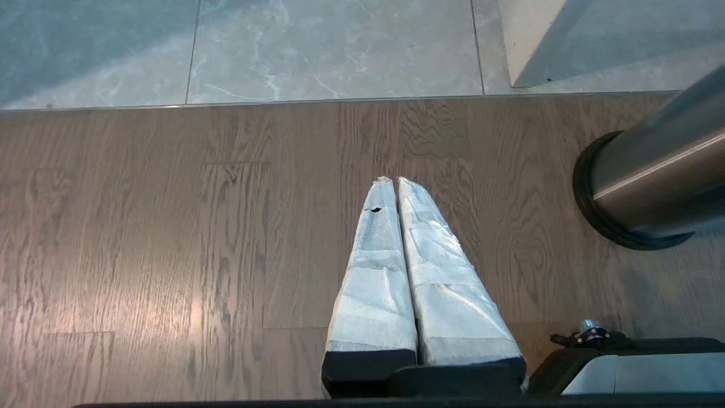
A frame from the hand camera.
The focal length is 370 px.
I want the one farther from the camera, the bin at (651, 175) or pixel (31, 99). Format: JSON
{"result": "pixel (31, 99)"}

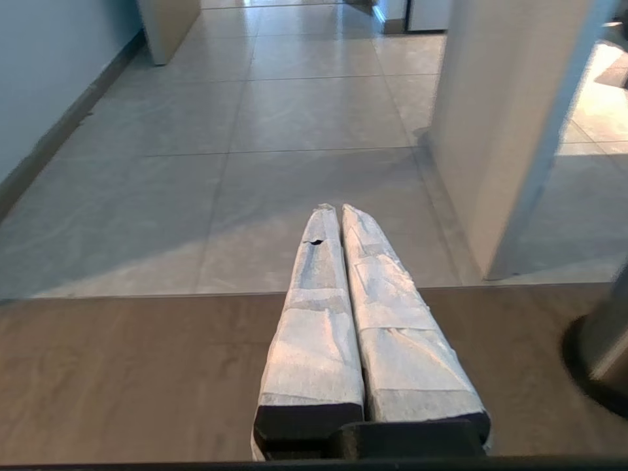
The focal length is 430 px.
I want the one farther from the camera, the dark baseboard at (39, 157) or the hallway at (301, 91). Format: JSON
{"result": "hallway"}

